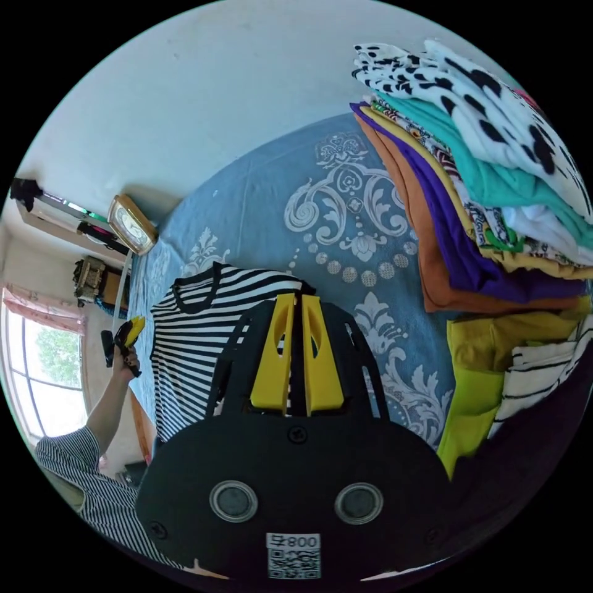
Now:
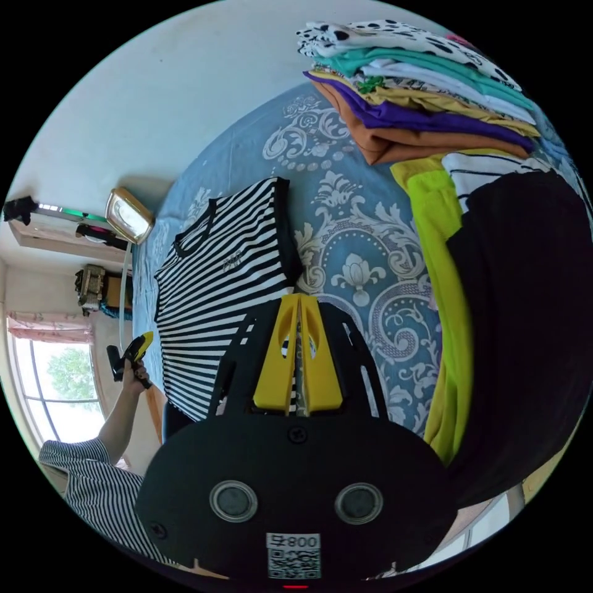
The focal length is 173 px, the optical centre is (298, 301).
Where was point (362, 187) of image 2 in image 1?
[407, 337]
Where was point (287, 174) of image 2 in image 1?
[314, 270]
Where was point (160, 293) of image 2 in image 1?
[155, 330]
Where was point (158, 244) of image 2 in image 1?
[157, 270]
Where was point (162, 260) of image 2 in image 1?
[159, 294]
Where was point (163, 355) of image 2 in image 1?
[156, 396]
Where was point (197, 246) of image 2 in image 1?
[197, 308]
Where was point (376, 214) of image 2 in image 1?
[412, 380]
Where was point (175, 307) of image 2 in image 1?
[171, 362]
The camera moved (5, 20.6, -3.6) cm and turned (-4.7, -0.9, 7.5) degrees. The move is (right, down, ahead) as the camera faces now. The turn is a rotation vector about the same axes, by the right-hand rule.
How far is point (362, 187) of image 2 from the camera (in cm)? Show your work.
Match in image 1: (407, 337)
Lens distortion: too large to triangulate
Depth ≈ 24.7 cm
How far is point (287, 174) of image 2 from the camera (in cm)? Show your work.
Match in image 1: (314, 270)
Lens distortion: too large to triangulate
Depth ≈ 33.3 cm
